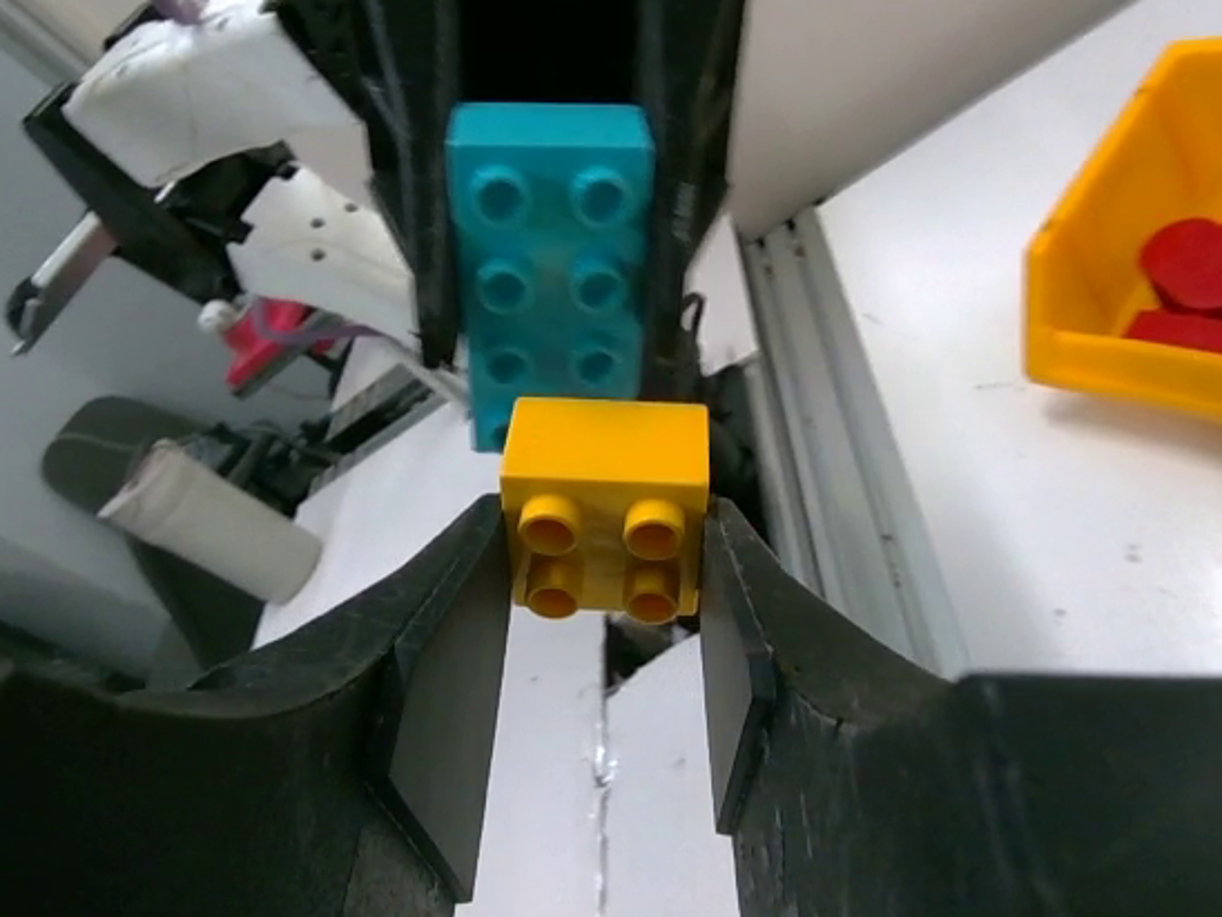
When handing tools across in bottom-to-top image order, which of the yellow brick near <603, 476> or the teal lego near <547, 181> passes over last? the teal lego
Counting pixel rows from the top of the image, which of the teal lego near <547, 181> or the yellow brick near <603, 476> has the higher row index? the yellow brick
